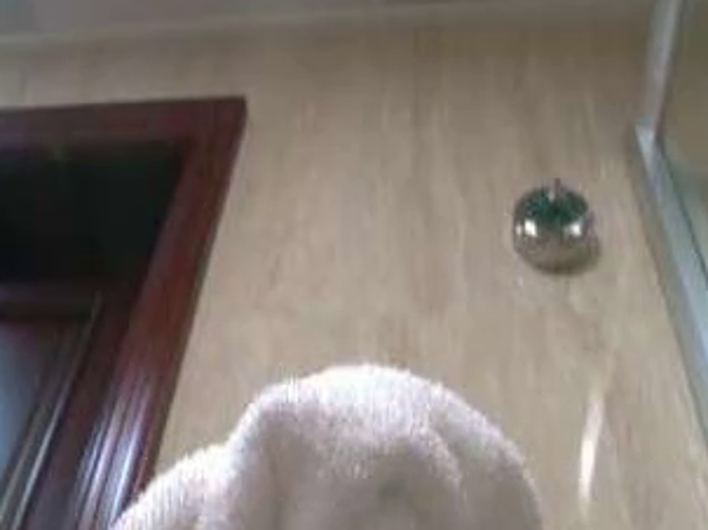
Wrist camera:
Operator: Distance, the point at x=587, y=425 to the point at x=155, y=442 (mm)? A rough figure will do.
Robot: Approximately 401 mm
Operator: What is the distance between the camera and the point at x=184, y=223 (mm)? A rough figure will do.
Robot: Approximately 943 mm
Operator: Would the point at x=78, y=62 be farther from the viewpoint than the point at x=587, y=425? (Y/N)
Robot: Y
